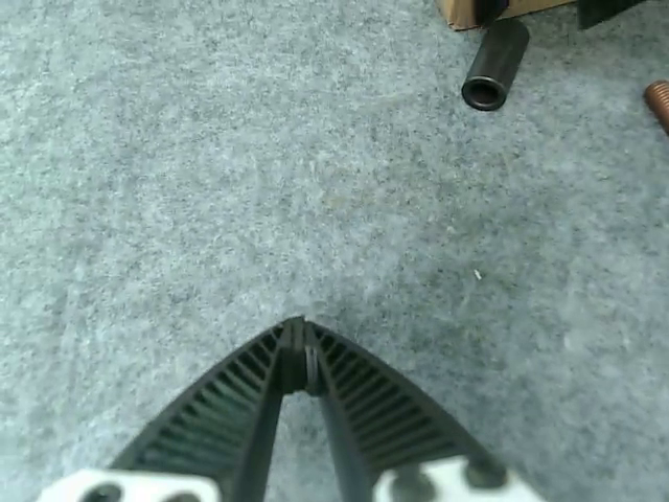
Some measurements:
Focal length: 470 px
foreground pick, the point at (118, 383) vs the sleeve located at (494, 64) - The point at (118, 383).
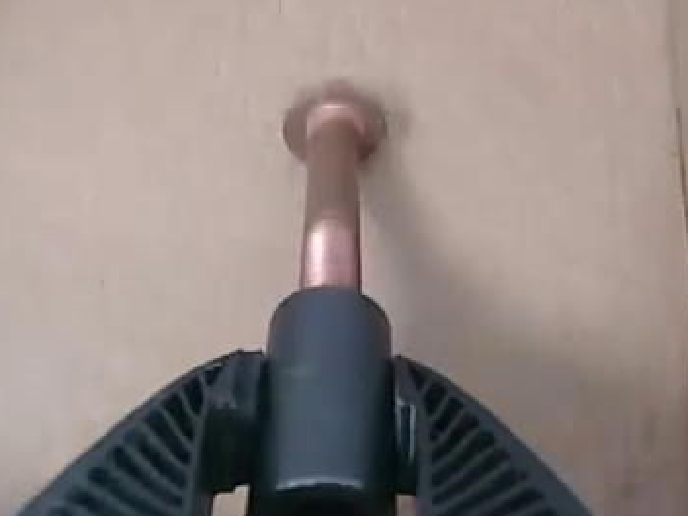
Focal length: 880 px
foreground pick, the cardboard box located at (550, 96) vs the point at (483, 503) - The point at (483, 503).
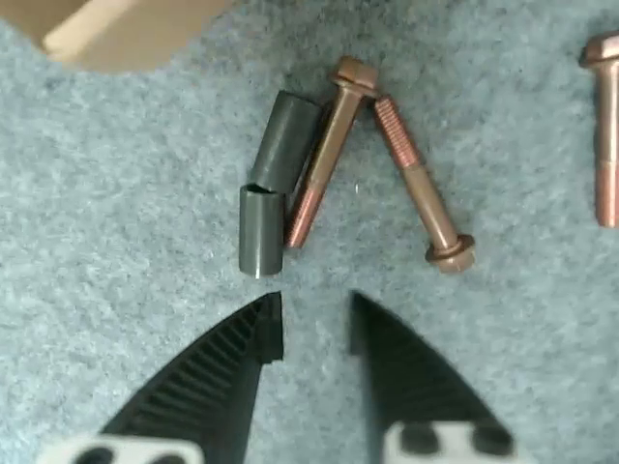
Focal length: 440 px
foreground pick, the point at (238, 42) vs the point at (125, 345) - The point at (238, 42).
